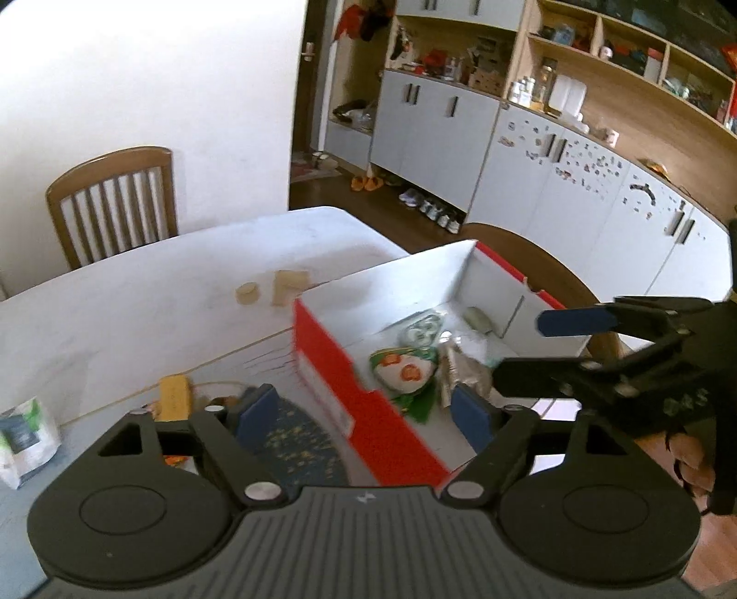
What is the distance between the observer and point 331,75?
8.292 feet

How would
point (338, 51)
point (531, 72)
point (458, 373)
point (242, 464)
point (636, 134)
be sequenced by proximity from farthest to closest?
point (338, 51), point (531, 72), point (636, 134), point (458, 373), point (242, 464)

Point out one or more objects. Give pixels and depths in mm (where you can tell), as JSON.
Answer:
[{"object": "dark patterned mat", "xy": [294, 447], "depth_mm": 319}, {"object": "white table", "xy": [137, 300], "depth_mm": 422}, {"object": "coiled cable", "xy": [422, 330]}, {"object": "yellow block", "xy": [172, 396], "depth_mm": 294}, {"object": "white pouch", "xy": [25, 438]}, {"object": "box", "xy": [331, 369], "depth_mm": 305}]

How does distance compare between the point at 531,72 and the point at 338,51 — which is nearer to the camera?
the point at 531,72

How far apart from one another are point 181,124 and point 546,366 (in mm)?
1262

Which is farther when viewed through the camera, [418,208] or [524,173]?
[418,208]

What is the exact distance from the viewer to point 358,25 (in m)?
2.252

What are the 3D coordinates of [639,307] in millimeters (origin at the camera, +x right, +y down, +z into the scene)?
(175, 0, 169)

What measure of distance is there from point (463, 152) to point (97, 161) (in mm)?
1978

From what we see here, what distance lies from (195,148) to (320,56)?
7.112ft

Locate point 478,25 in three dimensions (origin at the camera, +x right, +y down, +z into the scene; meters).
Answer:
(0.698, -1.745, 1.509)

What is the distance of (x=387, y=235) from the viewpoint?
86.09 inches

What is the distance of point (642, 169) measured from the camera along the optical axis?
1.185m

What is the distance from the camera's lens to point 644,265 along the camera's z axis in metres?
1.355

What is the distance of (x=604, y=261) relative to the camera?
154.2cm

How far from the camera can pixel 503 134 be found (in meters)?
1.719

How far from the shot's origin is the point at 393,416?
244 mm

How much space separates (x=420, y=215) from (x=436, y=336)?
2176mm
